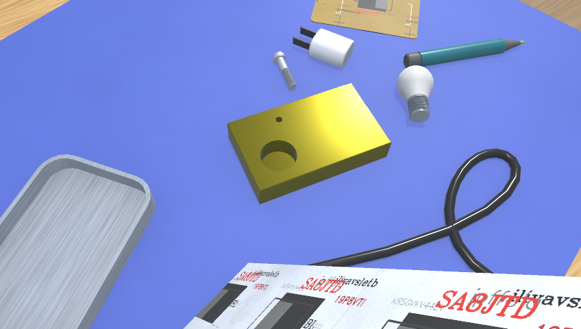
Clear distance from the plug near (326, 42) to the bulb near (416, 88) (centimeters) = 4.1
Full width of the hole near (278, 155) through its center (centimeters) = 2.3
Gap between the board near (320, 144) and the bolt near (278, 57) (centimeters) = 2.1
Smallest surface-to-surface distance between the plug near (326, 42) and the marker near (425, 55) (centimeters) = 3.8
